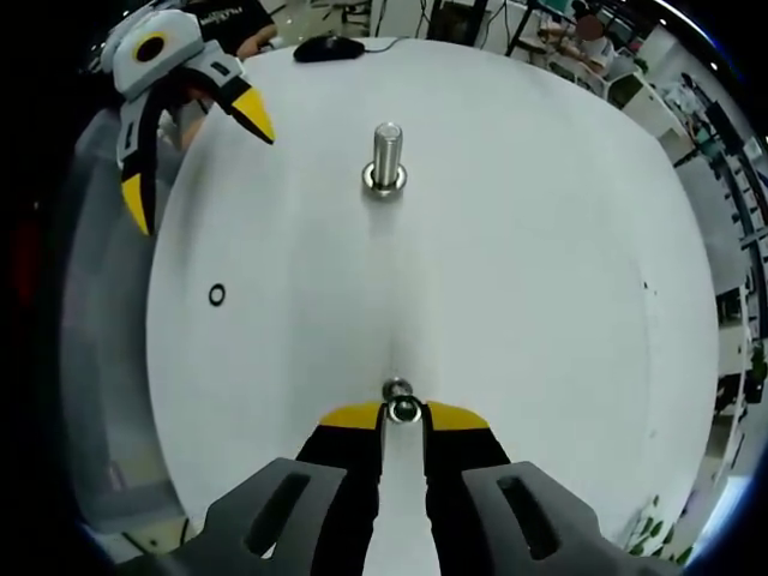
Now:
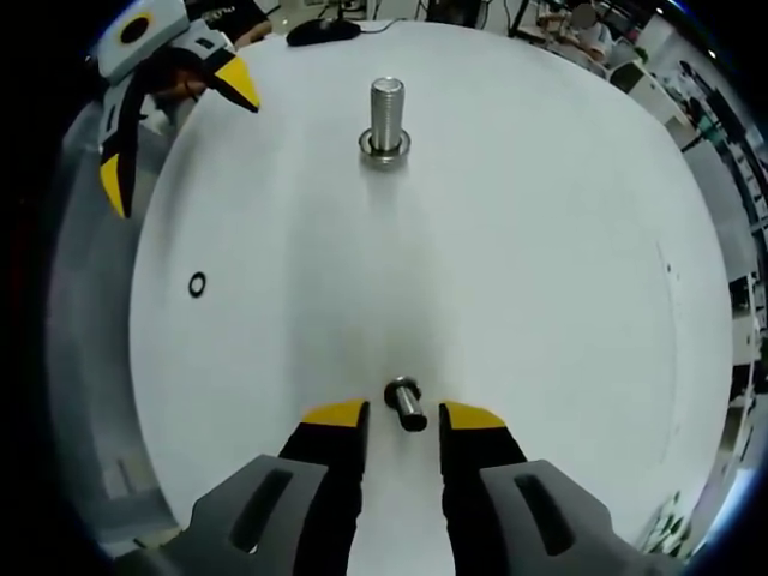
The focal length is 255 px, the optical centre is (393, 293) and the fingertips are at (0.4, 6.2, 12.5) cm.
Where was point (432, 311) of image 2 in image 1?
[422, 326]
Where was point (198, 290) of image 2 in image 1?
[218, 300]
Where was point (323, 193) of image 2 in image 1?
[329, 219]
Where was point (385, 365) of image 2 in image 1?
[383, 371]
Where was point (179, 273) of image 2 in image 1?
[197, 283]
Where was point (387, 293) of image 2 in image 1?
[384, 309]
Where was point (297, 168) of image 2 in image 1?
[306, 193]
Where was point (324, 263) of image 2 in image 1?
[330, 281]
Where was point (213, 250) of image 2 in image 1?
[228, 263]
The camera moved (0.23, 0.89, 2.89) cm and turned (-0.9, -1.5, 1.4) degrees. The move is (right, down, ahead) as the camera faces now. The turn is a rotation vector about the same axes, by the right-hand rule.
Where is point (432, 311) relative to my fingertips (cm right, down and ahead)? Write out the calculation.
Same point in image 1: (422, 326)
Lens distortion: small
Corrected for the turn = (422, 326) rotated by (0.9, 1.5, -1.4) degrees = (429, 321)
Disparity in y = 321 - 311 = 10 px
Pixels from centre = 321 - 293 = 28 px
Depth = (focal length × move down - pixels from centre × move ahead) / disparity = (255 × 0.89 - 28 × 2.89) / 10 = (226.95 - 80.92) / 10 = 146.03 / 10 = 14.6 cm
Right of the camera = (x - centre x) × depth / focal length = (432 - 393) × 14.6 / 255 = 2.2 cm
Down from the camera = (y - centre y) × depth / focal length = (311 - 293) × 14.6 / 255 = 1.0 cm
From the fingertips = (right, down, depth) - fingertips = (2.2, 1.0, 14.6) - (0.4, 6.2, 12.5) = (1.8, -5.2, 2.1) cm
Would the fingertips close on that exact spot? no
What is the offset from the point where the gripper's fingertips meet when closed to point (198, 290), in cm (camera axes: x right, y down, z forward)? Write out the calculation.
Same point in image 1: (218, 300)
Lens distortion: too large to triangulate
Estimated depth ≈ 14.4 cm
Right of the camera ≈ -14.0 cm
Down from the camera ≈ -0.2 cm
From the fingertips = (right, down, depth) - fingertips = (-14.0, -0.2, 14.4) - (0.4, 6.2, 12.5) = (-14.4, -6.4, 1.9) cm
Would the fingertips close on that exact spot? no
